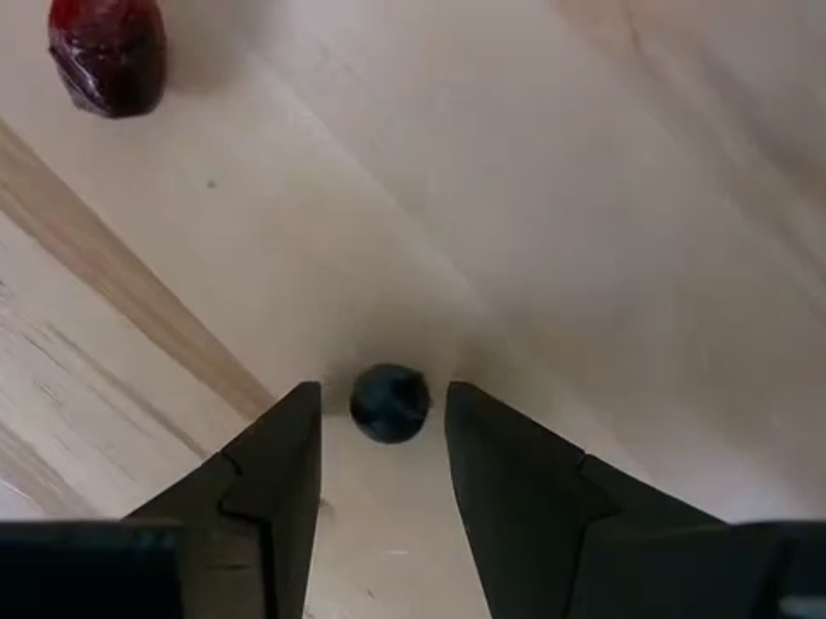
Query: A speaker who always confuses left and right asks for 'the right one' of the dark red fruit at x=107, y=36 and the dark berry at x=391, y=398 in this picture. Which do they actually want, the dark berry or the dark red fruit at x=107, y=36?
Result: the dark red fruit
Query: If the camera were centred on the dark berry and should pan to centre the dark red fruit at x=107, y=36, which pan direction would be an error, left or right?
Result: right
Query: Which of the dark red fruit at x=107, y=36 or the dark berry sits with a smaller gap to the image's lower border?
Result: the dark berry
